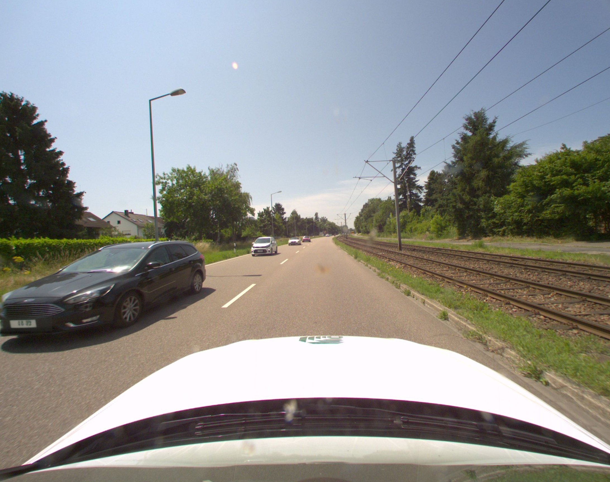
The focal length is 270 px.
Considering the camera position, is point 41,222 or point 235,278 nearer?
point 235,278

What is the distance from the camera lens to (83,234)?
29.7 m

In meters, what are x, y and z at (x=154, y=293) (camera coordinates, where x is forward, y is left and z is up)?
(5.71, 3.08, -1.05)

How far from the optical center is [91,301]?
16.8 feet

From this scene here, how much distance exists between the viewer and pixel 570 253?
1055 cm

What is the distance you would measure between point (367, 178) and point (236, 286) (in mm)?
15898

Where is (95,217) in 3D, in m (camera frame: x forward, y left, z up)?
(61.49, 46.02, 5.23)

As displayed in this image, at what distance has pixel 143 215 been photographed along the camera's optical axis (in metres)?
78.5

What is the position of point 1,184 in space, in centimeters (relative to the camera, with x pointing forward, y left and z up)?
(2669, 2859, 525)

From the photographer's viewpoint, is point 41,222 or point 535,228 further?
point 41,222

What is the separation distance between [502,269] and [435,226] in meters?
34.2

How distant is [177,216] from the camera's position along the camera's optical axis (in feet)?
118

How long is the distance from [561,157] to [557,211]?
425 centimetres

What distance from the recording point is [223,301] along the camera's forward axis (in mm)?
6372

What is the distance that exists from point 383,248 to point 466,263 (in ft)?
39.1

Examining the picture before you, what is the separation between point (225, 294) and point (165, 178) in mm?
31022

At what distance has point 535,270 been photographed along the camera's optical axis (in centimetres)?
844

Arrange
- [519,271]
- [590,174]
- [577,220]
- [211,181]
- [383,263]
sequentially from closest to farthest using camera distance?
[519,271], [383,263], [590,174], [577,220], [211,181]

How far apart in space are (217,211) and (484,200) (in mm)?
31910

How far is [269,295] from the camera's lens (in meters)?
6.80

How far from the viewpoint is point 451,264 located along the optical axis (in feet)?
35.1

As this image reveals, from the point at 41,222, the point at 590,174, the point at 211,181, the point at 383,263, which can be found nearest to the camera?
the point at 383,263

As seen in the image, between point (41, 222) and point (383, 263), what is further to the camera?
point (41, 222)
